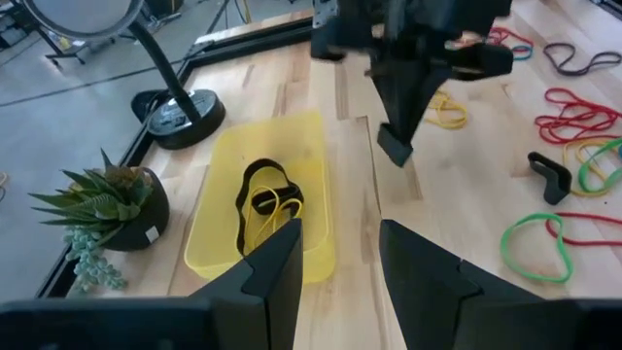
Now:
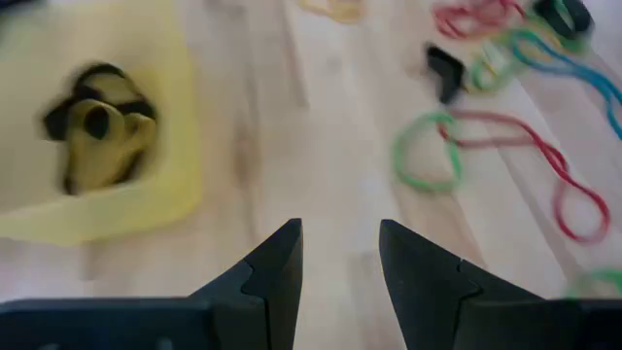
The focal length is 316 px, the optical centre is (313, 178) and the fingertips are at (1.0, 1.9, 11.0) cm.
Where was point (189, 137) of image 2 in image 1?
[326, 218]
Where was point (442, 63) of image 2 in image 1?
[547, 170]
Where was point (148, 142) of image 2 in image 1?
[295, 219]
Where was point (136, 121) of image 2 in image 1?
[289, 202]
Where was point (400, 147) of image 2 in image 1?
[509, 241]
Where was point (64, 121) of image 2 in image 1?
[241, 201]
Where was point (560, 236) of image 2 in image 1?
out of view
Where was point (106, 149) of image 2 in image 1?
[264, 221]
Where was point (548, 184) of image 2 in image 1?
out of view
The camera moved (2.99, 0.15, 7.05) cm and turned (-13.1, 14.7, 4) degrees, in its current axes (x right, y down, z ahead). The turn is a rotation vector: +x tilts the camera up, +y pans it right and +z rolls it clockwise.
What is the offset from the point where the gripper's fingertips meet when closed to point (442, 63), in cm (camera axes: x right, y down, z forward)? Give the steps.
Match in image 1: (547, 170)
Lens distortion: small
With the camera's turn undone = (547, 170) rotated by (13.1, -14.7, -4) degrees = (442, 90)
Parallax in y = 90 - 63 = 27 px
Pixels from centre = 90 - 178 = -88 px
Depth = (focal length × move down - pixels from centre × move ahead) / parallax = (316 × 0.15 - (-88) × 7.05) / 27 = (47.4 - (-620.4)) / 27 = 667.8 / 27 = 24.7 cm
Right of the camera = (x - centre x) × depth / focal length = (442 - 313) × 24.7 / 316 = 10.1 cm
Down from the camera = (y - centre y) × depth / focal length = (63 - 178) × 24.7 / 316 = -9.0 cm
Offset = (right, down, depth) - fingertips = (10.1, -9.0, 24.7) - (1.0, 1.9, 11.0) = (9.1, -10.9, 13.7) cm
Between the fingers? no
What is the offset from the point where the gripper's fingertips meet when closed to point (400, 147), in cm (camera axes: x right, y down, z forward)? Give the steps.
Match in image 1: (509, 241)
Lens distortion: small
With the camera's turn undone = (509, 241) rotated by (13.1, -14.7, -4) degrees = (409, 155)
Parallax in x = 409 - 400 = 9 px, too small to triangulate
Estimated depth ≈ 24.0 cm
Right of the camera = (x - centre x) × depth / focal length = (400 - 313) × 24.0 / 316 = 6.6 cm
Down from the camera = (y - centre y) × depth / focal length = (147 - 178) × 24.0 / 316 = -2.4 cm
Offset = (right, down, depth) - fingertips = (6.6, -2.4, 24.0) - (1.0, 1.9, 11.0) = (5.6, -4.3, 13.0) cm
Between the fingers? no
